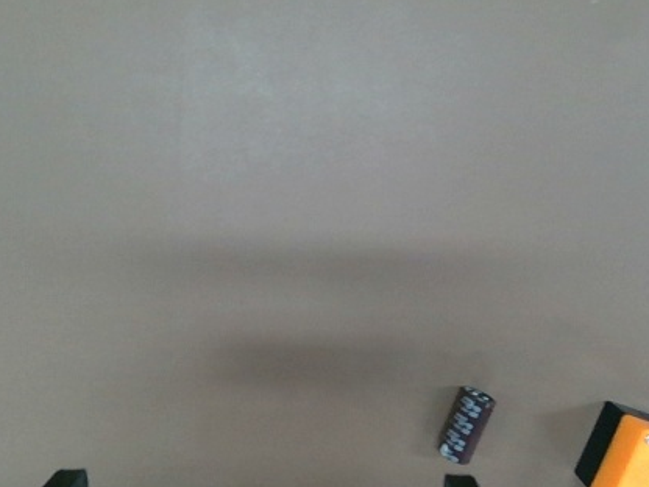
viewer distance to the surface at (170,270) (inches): 20.0
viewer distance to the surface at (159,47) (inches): 19.1
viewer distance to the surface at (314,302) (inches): 20.4
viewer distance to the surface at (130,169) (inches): 19.5
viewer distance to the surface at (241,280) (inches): 20.2
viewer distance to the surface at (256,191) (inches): 19.8
